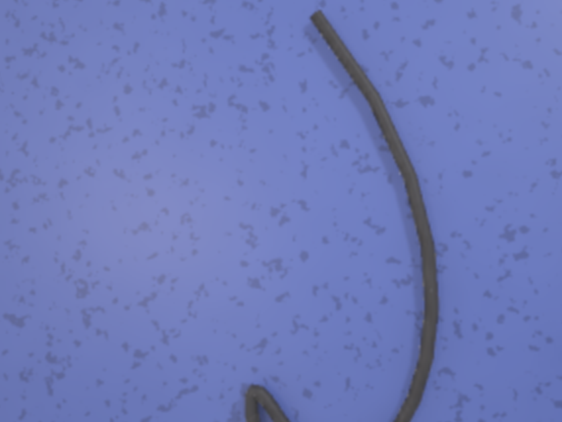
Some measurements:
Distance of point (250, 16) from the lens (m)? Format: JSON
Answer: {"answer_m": 0.25}
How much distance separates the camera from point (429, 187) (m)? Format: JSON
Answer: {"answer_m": 0.23}
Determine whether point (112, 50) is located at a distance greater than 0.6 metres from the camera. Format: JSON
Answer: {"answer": false}
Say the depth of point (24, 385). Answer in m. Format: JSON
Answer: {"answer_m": 0.27}
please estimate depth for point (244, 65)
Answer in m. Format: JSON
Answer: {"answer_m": 0.25}
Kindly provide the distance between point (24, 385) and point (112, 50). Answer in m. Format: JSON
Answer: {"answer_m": 0.16}
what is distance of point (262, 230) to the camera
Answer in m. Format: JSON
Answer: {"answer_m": 0.24}
